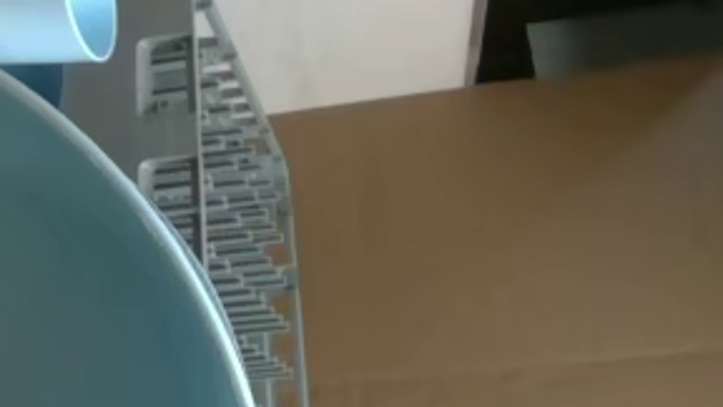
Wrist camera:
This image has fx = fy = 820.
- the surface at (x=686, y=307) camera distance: 1120 mm
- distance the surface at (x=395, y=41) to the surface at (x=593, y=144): 322 mm
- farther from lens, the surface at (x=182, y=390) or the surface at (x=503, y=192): the surface at (x=503, y=192)
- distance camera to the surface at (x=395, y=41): 1067 mm
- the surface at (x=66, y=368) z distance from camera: 124 mm
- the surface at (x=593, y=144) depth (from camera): 1177 mm
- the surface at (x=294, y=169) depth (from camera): 1209 mm
